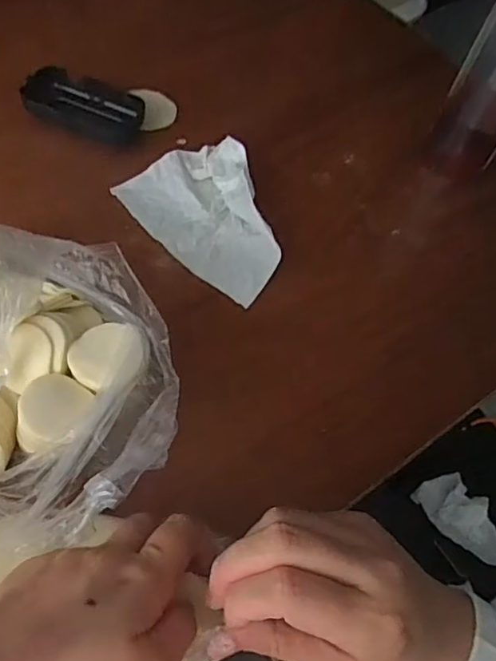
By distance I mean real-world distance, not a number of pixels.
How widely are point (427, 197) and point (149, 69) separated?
0.988ft

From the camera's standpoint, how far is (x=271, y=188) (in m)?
0.546

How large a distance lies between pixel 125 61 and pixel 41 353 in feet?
1.294

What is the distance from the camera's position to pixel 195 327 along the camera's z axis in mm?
451

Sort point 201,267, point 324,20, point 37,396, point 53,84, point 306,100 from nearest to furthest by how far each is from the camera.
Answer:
1. point 37,396
2. point 201,267
3. point 53,84
4. point 306,100
5. point 324,20

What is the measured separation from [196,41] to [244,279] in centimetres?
31.6

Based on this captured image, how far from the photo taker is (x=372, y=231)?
53.6 centimetres

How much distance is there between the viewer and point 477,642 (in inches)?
10.27

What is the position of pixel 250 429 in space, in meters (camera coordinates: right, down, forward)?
(0.000, 0.078, 0.417)

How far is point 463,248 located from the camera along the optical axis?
530mm

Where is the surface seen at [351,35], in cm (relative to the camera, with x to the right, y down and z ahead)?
(9.7, -28.7, 67.1)

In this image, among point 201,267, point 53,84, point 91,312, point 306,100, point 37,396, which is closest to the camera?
point 37,396

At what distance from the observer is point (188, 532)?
259 millimetres

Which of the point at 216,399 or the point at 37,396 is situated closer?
the point at 37,396

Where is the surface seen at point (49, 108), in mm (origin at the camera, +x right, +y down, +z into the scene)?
(-182, -192, 535)

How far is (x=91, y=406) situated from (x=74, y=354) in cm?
4.1

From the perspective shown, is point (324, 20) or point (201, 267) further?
point (324, 20)

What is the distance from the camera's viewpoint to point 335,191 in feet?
1.830

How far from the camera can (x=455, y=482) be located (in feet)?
2.546

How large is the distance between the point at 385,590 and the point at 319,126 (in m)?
0.479

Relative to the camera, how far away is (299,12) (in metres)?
0.702

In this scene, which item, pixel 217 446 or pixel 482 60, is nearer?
pixel 217 446

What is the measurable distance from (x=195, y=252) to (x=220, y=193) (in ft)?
0.211
